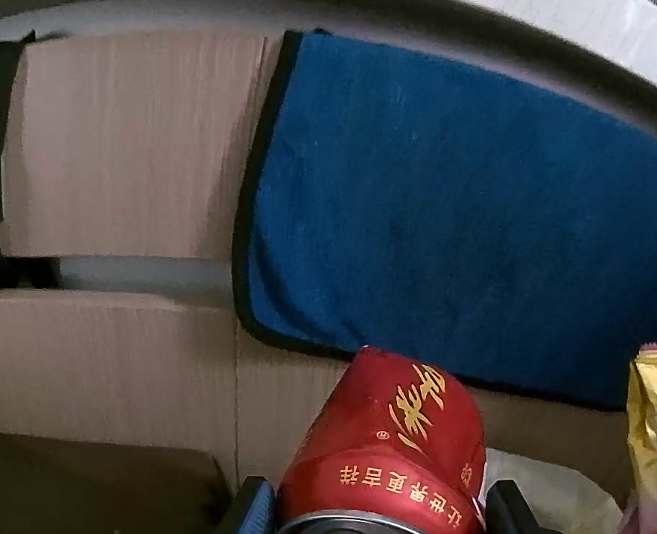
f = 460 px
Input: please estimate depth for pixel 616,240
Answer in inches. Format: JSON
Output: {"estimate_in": 10.2}
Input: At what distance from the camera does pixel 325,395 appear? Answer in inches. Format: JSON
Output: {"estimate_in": 11.4}
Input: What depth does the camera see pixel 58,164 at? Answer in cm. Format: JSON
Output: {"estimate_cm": 22.3}
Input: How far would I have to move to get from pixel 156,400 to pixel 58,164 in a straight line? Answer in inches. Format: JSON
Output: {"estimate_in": 6.4}
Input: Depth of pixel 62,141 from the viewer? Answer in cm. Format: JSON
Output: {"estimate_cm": 21.8}
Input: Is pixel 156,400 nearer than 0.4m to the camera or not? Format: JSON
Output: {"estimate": true}
